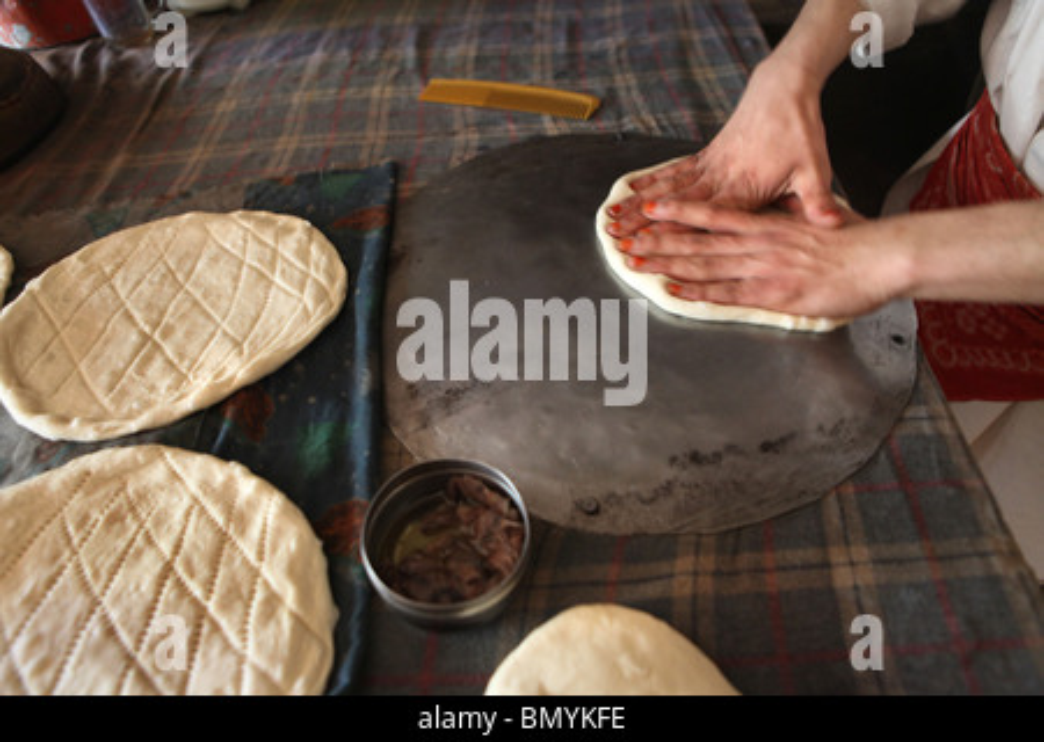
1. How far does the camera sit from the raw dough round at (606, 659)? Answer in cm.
About 42.1 centimeters.
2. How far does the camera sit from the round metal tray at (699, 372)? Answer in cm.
About 56.2 centimeters.
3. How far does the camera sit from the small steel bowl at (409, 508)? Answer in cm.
About 48.8 centimeters.
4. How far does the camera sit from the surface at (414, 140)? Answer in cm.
About 79.7 centimeters.
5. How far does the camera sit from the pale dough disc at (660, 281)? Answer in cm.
About 60.0 centimeters.
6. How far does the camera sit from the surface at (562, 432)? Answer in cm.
About 53.8 centimeters.
